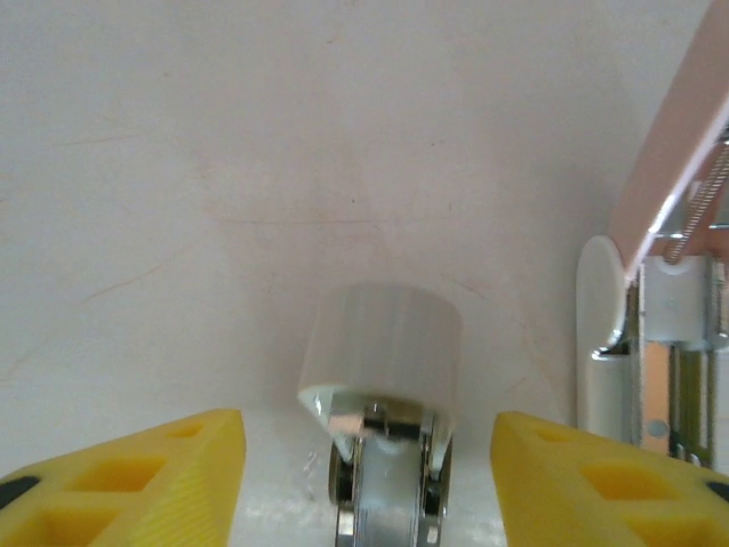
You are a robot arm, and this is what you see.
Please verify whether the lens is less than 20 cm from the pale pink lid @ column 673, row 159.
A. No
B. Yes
B. Yes
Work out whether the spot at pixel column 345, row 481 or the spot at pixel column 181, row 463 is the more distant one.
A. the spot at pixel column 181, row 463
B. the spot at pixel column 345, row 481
B. the spot at pixel column 345, row 481
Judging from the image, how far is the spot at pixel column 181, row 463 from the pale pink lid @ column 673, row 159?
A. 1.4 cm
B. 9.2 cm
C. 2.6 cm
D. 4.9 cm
B. 9.2 cm
